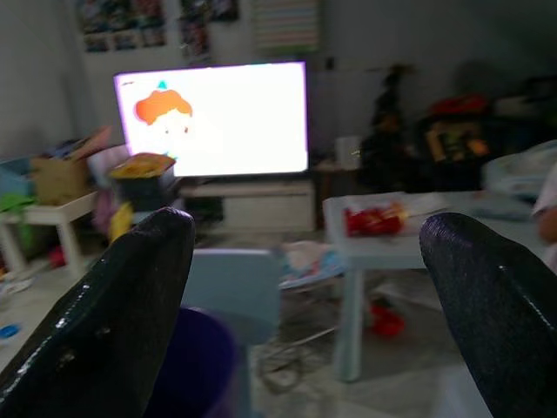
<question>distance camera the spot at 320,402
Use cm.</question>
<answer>105.4cm</answer>
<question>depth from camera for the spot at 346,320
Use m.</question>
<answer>1.056m</answer>
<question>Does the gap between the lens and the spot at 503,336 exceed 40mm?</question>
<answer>yep</answer>
